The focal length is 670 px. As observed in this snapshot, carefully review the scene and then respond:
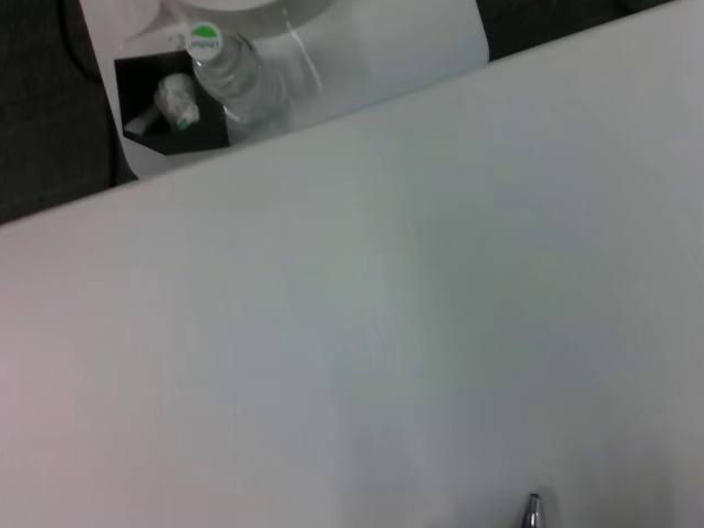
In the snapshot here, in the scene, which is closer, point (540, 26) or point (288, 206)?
point (288, 206)

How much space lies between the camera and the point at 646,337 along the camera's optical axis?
19.1 cm

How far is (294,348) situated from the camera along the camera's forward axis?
0.199 meters

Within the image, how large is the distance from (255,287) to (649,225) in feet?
0.371

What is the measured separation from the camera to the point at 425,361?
0.642 feet

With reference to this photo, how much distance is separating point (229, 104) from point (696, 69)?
51.3 centimetres

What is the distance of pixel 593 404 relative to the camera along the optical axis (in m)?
0.192

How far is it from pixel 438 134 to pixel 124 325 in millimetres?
109

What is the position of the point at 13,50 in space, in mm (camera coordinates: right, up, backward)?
(-533, 338, -1069)

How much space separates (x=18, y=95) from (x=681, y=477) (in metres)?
1.119

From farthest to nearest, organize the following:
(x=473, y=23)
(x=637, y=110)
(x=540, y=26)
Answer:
(x=540, y=26) > (x=473, y=23) > (x=637, y=110)

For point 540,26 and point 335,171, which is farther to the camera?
point 540,26

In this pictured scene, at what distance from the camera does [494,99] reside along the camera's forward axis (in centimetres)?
19.3

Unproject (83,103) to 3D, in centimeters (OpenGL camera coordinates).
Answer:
(-41.7, 25.0, -105.4)

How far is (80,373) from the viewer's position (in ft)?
0.669

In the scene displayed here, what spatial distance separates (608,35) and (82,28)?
3.403ft

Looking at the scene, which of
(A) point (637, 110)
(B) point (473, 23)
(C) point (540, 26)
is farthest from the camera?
(C) point (540, 26)

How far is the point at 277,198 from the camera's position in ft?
0.650

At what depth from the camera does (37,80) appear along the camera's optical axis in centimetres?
106.2

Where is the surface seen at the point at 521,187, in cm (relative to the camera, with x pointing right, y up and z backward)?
(4.8, 2.2, -19.3)

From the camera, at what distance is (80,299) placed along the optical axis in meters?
0.203

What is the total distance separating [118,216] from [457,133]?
10.3 centimetres

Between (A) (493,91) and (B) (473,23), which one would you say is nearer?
(A) (493,91)
